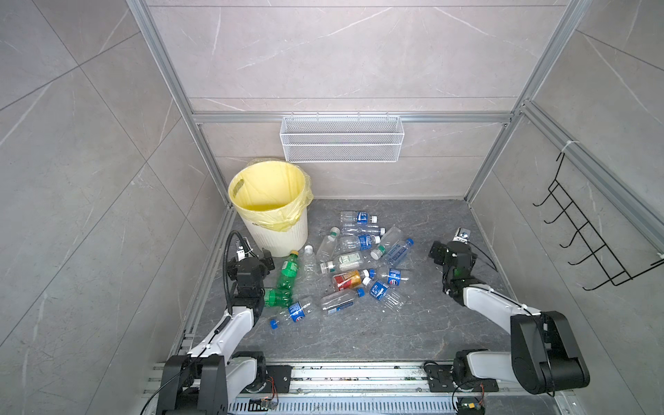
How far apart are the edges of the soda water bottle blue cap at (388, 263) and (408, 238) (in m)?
0.148
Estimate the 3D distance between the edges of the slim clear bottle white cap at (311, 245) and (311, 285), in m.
0.163
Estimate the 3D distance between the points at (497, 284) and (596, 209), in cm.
40.0
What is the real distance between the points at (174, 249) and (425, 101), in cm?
102.3
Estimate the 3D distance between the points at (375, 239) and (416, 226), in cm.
22.9
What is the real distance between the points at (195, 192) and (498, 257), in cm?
129.2
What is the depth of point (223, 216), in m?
1.234
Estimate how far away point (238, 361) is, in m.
0.614
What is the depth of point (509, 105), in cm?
92.6
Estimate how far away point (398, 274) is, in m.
0.906
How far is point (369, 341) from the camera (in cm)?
82.4
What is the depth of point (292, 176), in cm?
95.3
